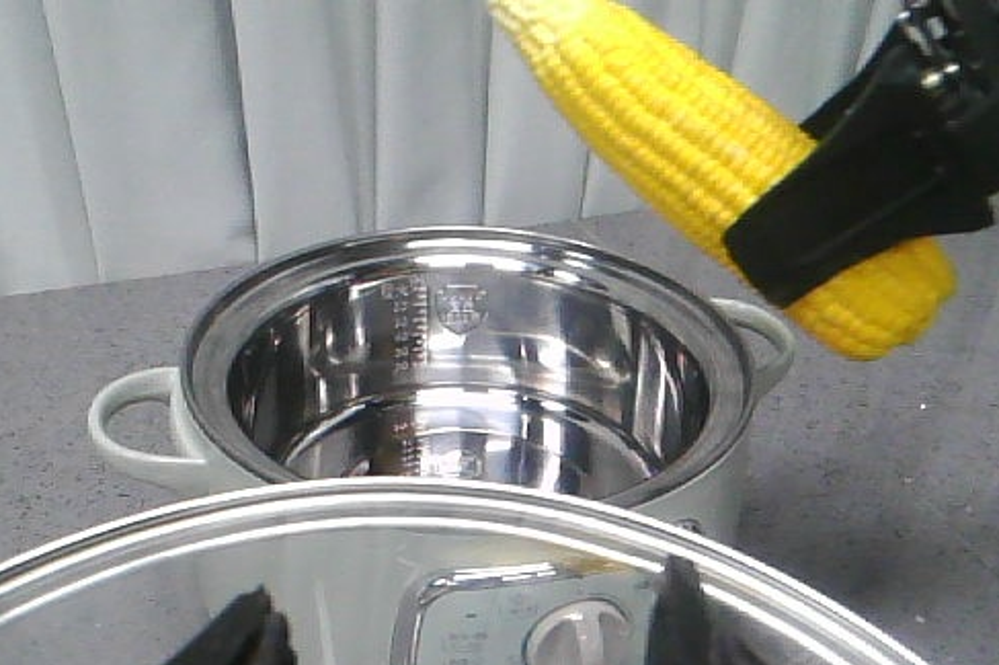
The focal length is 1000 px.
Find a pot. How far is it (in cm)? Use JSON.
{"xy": [532, 360], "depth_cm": 52.2}
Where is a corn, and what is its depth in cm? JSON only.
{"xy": [696, 142], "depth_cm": 30.9}
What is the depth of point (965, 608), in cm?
49.6
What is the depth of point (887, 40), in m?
0.28
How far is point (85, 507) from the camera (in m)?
0.53
